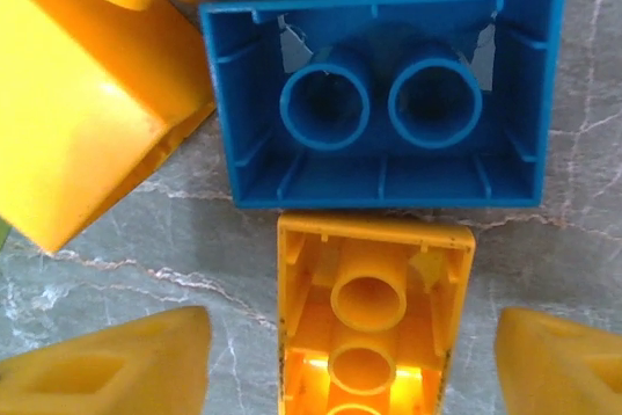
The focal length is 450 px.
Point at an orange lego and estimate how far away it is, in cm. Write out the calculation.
Location: (373, 289)
Opposite edges: (279, 326), (458, 326)
Size in the image = 458 - 279 = 179 px
Physical size ≈ 3.1 cm
Distance from the camera = focal length · physical size / size in the image = 450 · 3.1 / 179 = 7.8 cm
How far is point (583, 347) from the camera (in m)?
0.07
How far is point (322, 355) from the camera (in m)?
0.09
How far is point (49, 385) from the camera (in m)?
0.07
